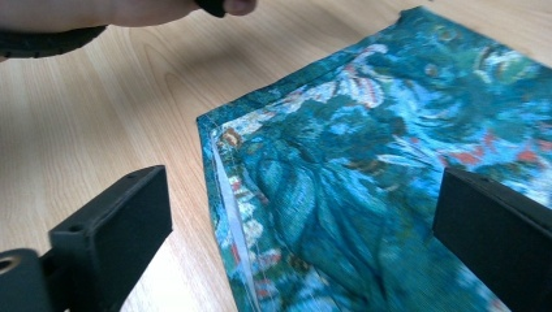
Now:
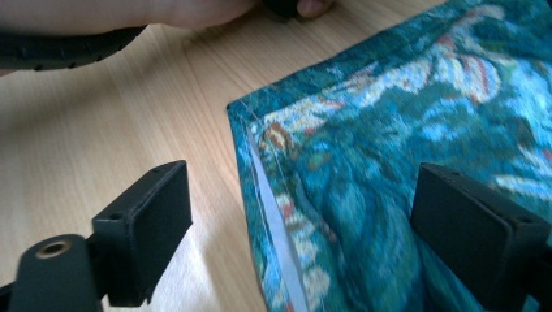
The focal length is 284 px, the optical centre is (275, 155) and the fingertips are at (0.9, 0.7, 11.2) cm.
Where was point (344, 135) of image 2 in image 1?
[274, 132]
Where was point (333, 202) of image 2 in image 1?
[262, 172]
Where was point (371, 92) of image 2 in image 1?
[295, 104]
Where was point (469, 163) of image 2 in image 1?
[361, 147]
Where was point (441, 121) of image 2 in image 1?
[343, 121]
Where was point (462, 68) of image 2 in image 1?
[357, 85]
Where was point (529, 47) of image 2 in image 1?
[405, 71]
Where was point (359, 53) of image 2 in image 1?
[293, 79]
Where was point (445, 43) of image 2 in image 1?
[349, 70]
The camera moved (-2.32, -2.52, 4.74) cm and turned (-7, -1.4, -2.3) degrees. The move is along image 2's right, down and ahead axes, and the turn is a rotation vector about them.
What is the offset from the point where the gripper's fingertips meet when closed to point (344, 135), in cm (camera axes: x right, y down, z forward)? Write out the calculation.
Same point in image 1: (274, 132)
Lens distortion: small
With the camera's turn undone = (274, 132) rotated by (7, 1.4, 2.3) degrees = (283, 97)
Disparity in x = 283 - 344 = -61 px
Pixels from centre = 283 - 275 = 8 px
Depth = (focal length * move right - pixels from centre * move ahead) / disparity = (284 * (-2.32) - 8 * 4.74) / (-61) = (-658.88 - 37.92) / (-61) = -696.8 / (-61) = 11.4 cm
Right of the camera = (x - centre x) * depth / focal length = (344 - 275) * 11.4 / 284 = 2.8 cm
Down from the camera = (y - centre y) * depth / focal length = (135 - 155) * 11.4 / 284 = -0.8 cm
From the fingertips = (right, down, depth) - fingertips = (2.8, -0.8, 11.4) - (0.9, 0.7, 11.2) = (1.9, -1.5, 0.2) cm
Between the fingers? maybe
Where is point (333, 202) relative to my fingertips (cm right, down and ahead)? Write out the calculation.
Same point in image 1: (262, 172)
Lens distortion: small
With the camera's turn undone = (262, 172) rotated by (7, 1.4, 2.3) degrees = (269, 137)
Disparity in y = 137 - 202 = -65 px
Pixels from centre = 137 - 155 = -18 px
Depth = (focal length * move down - pixels from centre * move ahead) / disparity = (284 * (-2.52) - (-18) * 4.74) / (-65) = (-715.68 - (-85.32)) / (-65) = -630.36 / (-65) = 9.7 cm
Right of the camera = (x - centre x) * depth / focal length = (333 - 275) * 9.7 / 284 = 2.0 cm
Down from the camera = (y - centre y) * depth / focal length = (202 - 155) * 9.7 / 284 = 1.6 cm
From the fingertips = (right, down, depth) - fingertips = (2.0, 1.6, 9.7) - (0.9, 0.7, 11.2) = (1.1, 0.9, -1.5) cm
Between the fingers? yes
